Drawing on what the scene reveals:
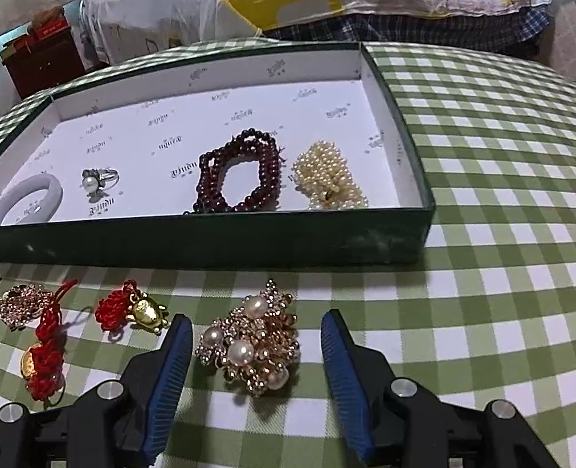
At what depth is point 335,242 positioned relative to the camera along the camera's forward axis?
0.457 feet

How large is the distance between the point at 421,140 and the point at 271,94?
0.425ft

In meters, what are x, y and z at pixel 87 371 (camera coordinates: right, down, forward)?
(-0.086, 0.060, 0.125)

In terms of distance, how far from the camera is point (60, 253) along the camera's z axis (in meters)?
0.159

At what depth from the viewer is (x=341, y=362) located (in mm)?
96

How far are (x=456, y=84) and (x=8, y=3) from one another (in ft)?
8.085

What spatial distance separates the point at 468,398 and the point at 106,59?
1937 millimetres

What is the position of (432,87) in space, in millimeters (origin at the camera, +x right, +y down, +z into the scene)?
(130, -129, 272)

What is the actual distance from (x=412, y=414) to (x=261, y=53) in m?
0.287

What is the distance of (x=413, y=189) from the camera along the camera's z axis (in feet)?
0.495

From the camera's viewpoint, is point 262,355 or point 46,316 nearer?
point 262,355

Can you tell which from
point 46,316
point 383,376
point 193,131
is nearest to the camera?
point 383,376

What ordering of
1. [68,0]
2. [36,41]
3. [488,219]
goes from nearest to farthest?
[488,219] → [36,41] → [68,0]

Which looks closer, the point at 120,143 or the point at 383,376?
the point at 383,376

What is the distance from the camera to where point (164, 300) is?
14.9 cm

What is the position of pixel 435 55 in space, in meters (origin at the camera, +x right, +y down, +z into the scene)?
(0.160, -0.187, 0.311)

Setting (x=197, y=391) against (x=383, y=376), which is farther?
(x=197, y=391)

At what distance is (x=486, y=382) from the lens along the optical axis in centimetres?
10.9

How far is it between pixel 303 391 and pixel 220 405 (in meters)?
0.031

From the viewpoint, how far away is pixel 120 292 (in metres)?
0.145

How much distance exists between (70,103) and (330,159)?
0.980ft

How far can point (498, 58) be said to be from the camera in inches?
14.82

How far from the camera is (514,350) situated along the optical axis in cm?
11.5
